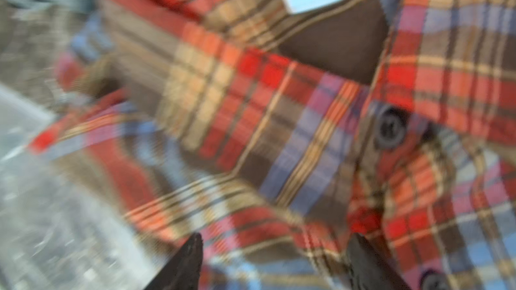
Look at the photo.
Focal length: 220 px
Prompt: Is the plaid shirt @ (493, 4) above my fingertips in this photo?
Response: Yes.

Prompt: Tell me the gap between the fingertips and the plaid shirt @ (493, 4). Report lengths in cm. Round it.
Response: Approximately 12 cm.

